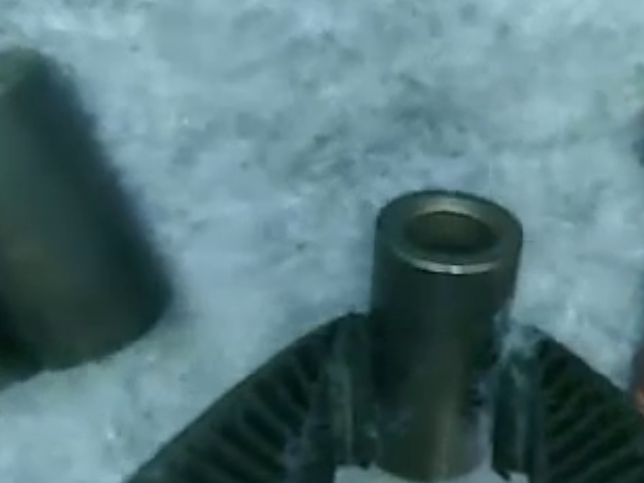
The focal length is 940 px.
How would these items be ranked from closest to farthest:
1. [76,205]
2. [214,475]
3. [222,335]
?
[214,475] → [76,205] → [222,335]

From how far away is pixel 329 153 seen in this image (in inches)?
4.56

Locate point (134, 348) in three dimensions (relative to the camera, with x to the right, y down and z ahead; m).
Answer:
(-0.025, 0.014, 0.136)

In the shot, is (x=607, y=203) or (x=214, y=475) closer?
(x=214, y=475)

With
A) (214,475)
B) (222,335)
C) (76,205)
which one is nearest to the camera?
(214,475)

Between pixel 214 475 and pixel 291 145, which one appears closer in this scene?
pixel 214 475

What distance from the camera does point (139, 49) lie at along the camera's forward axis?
0.367 ft

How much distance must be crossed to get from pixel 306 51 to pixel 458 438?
0.049 m

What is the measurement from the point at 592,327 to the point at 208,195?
2.10 inches

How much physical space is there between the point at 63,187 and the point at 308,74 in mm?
29

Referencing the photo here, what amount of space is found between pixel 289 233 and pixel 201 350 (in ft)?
0.077

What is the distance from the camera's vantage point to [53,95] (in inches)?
4.25

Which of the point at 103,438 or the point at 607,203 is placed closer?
the point at 607,203

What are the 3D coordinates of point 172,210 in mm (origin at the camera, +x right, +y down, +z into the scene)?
(-18, -4, 123)

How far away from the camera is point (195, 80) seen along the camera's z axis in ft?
0.371

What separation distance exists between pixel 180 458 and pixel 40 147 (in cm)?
3.8

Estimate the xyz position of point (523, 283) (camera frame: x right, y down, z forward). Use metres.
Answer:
(0.026, 0.006, 0.122)

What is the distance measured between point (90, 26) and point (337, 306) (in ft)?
0.153

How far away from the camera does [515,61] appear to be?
106mm

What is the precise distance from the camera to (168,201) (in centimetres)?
12.3

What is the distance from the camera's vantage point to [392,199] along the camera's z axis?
11.5 centimetres

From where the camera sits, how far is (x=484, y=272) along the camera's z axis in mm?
100

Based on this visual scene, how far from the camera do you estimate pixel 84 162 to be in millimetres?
111
